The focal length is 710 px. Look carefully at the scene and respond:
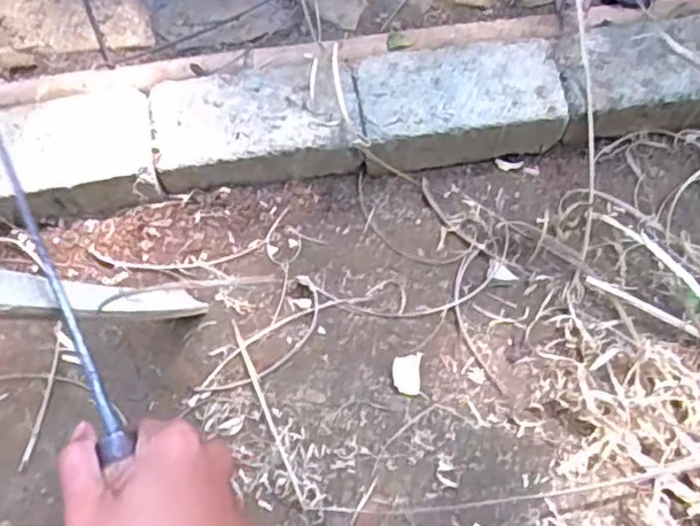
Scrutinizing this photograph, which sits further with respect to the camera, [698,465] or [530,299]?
[530,299]

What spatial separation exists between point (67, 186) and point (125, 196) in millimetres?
57

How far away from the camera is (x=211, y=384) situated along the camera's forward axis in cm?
67.6

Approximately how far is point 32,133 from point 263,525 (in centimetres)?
43.7

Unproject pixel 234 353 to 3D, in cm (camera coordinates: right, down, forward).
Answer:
(-11.2, 8.8, 68.7)

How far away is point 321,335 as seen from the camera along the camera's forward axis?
0.697 m

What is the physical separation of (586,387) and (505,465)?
102mm

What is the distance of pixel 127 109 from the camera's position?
0.724 metres

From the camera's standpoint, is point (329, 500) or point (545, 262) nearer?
point (329, 500)

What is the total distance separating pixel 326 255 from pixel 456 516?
28.2 centimetres

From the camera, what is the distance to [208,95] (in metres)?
0.724

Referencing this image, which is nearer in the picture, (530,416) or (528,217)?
(530,416)

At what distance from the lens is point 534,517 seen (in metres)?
0.623

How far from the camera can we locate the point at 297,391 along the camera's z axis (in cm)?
67.6

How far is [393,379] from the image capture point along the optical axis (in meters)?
0.670

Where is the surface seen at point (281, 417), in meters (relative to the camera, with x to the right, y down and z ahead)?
(-0.064, 0.145, 0.665)

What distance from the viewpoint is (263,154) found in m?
0.694

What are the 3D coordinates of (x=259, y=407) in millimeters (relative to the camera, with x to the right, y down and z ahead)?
(-85, 136, 666)

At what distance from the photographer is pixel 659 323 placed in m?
0.691

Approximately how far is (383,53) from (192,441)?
52.7 cm

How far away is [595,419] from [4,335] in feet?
1.847
